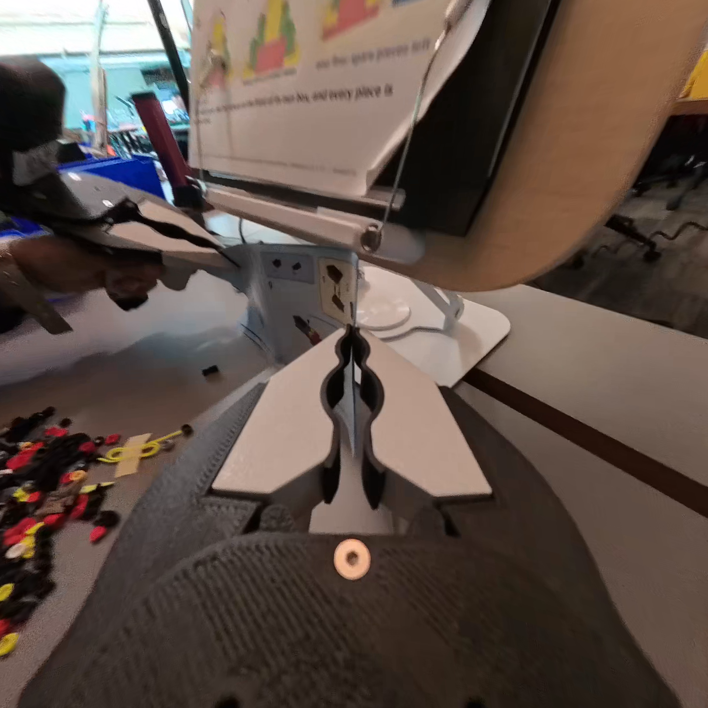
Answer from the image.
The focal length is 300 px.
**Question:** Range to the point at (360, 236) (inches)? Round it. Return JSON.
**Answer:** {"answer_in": 5}

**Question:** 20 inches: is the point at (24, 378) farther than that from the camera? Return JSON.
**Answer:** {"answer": false}

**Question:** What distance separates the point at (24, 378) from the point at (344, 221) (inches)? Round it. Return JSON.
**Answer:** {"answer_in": 16}

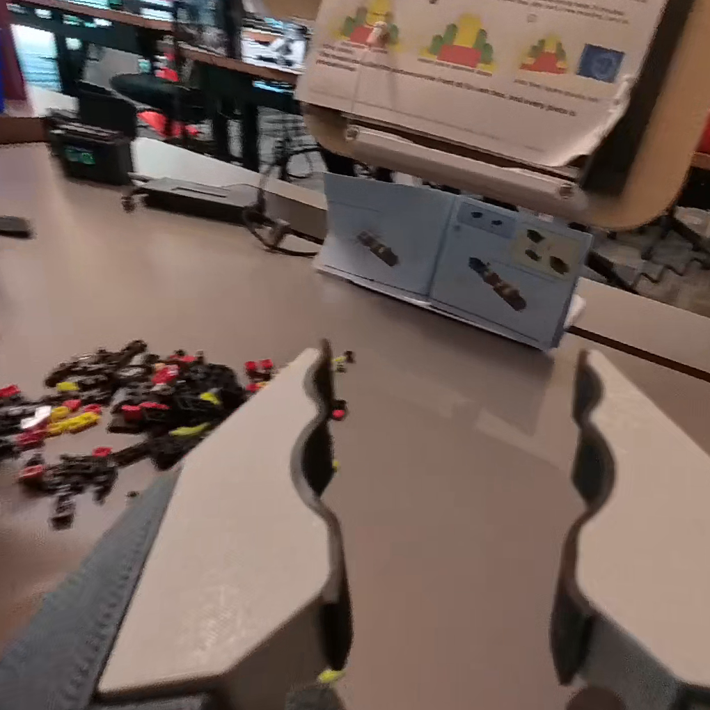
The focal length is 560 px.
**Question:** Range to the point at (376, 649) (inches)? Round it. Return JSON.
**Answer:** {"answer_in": 9}

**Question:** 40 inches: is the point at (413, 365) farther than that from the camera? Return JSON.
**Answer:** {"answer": false}

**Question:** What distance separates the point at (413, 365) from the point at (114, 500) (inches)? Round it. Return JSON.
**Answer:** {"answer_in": 9}

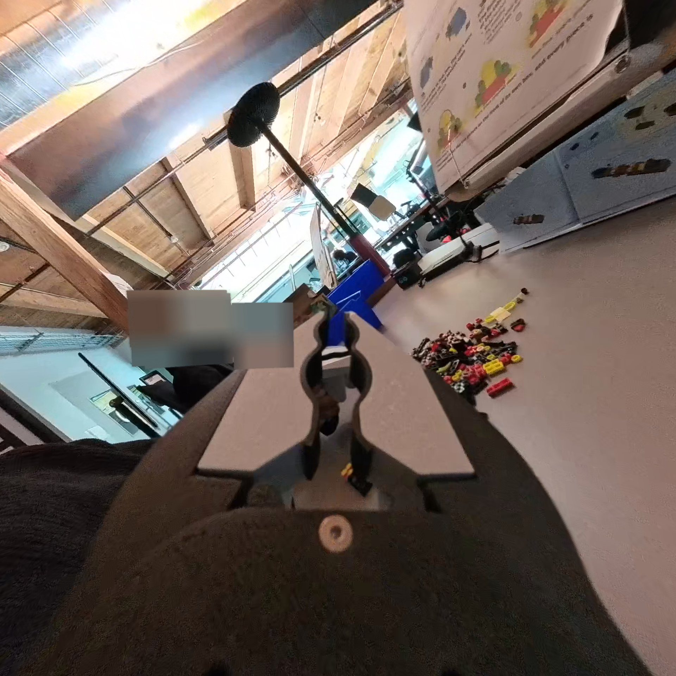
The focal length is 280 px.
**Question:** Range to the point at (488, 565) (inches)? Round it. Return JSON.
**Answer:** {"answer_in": 2}

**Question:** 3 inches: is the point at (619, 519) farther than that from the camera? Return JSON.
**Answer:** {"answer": true}

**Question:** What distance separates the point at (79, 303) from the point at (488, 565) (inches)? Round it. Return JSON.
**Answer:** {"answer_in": 244}

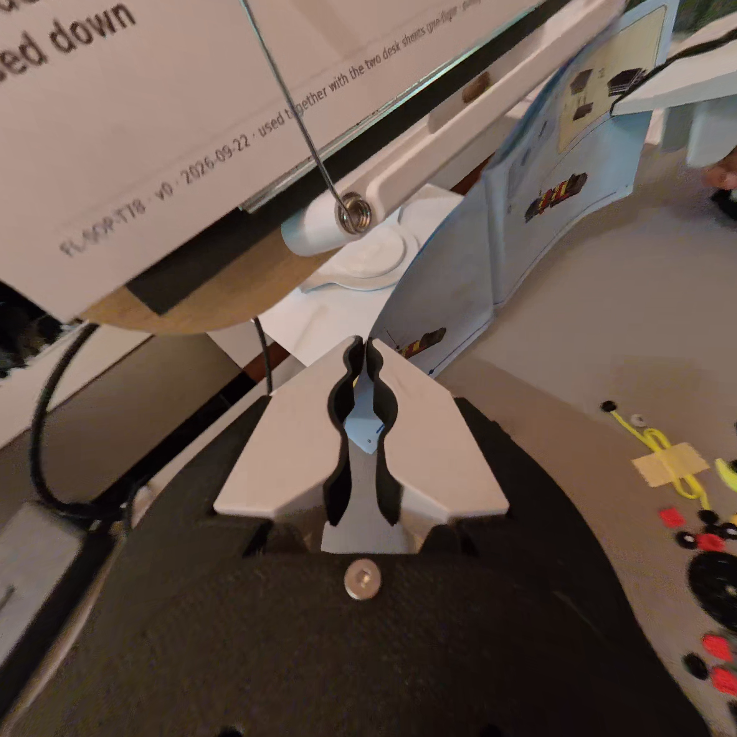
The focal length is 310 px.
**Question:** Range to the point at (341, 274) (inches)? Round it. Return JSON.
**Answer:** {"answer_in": 10}

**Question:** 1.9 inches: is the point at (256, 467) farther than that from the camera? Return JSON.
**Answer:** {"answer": true}

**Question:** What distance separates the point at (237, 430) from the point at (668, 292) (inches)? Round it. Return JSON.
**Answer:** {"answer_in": 12}

